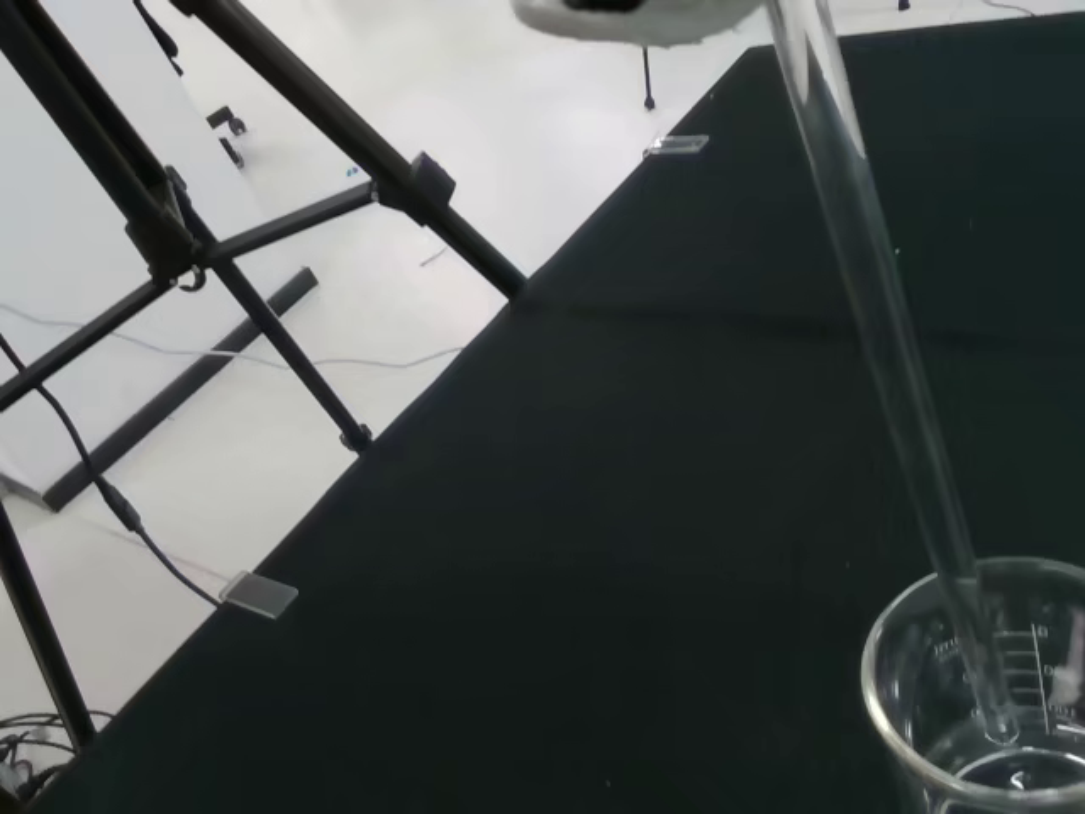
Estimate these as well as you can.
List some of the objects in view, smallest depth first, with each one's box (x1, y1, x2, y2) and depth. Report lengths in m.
1. glass beaker: [861, 558, 1085, 814]; 0.276 m
2. black metal tripod: [0, 0, 526, 750]; 0.690 m

